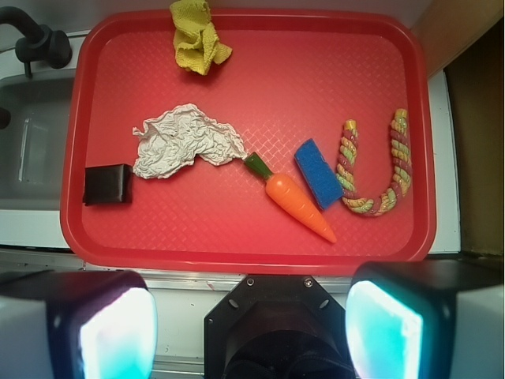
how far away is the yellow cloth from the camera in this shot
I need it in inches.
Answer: Approx. 11.1in.
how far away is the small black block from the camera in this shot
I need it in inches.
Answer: Approx. 11.4in.
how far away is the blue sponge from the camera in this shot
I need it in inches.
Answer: Approx. 11.2in.
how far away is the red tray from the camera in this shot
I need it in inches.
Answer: Approx. 11.4in.
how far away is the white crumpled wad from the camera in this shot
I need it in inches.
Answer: Approx. 11.5in.
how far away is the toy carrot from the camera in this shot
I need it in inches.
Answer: Approx. 10.9in.
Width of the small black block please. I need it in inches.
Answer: Approx. 2.1in.
